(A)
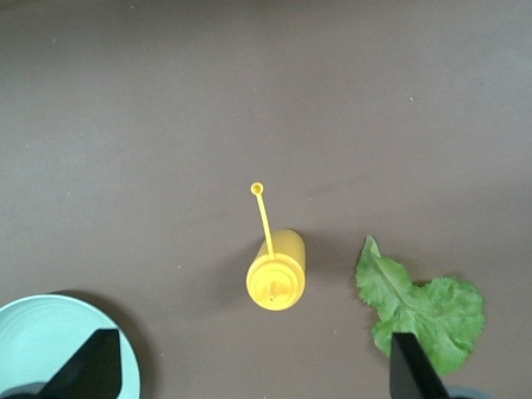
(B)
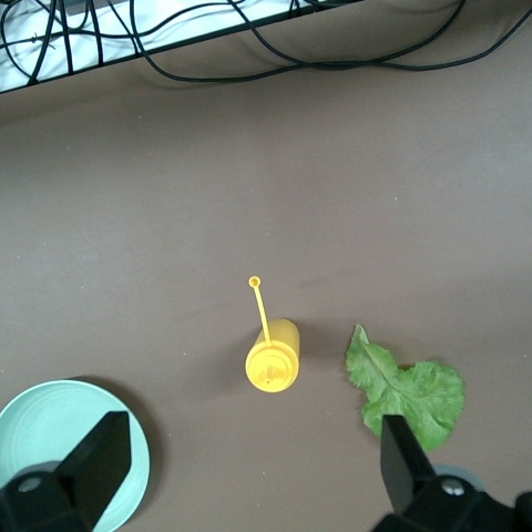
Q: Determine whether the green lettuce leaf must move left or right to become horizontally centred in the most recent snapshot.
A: left
